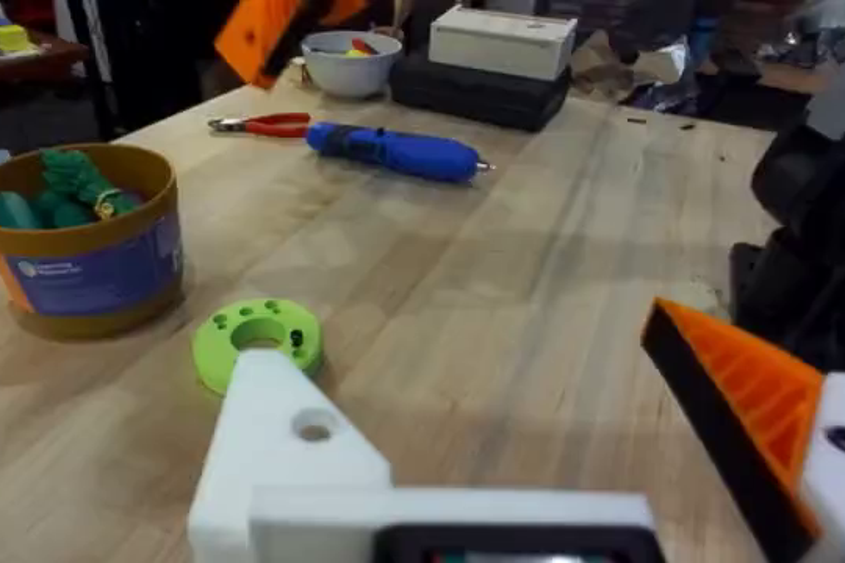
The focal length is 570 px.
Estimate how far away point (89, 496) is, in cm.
31.4
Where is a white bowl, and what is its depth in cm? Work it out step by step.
Location: (346, 64)
Opposite edges: (304, 64), (393, 64)
Apparent size = 393 - 304 = 89 px
Actual size ≈ 13.1 cm
Distance = focal length · actual size / apparent size = 570 · 13.1 / 89 = 83.9 cm
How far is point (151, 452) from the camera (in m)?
0.34
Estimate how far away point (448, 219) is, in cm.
58.1
